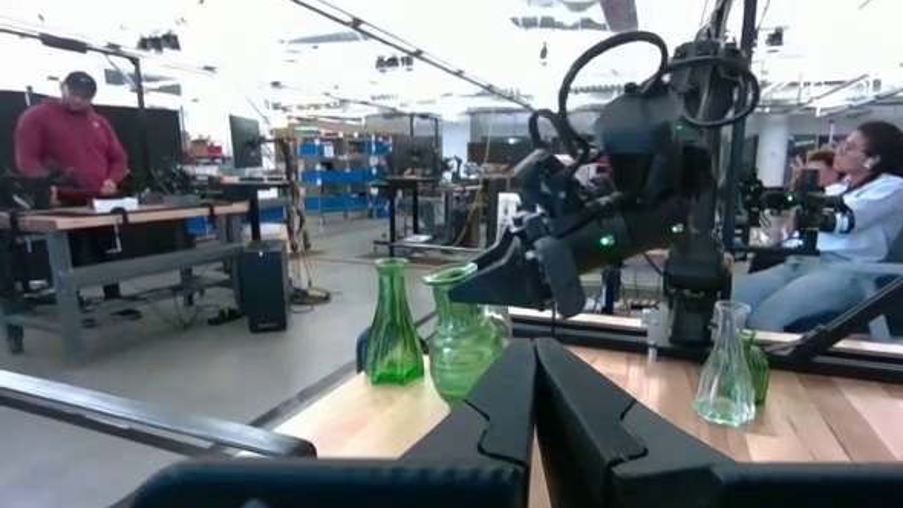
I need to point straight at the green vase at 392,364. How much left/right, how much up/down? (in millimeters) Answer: Left 118mm, down 214mm
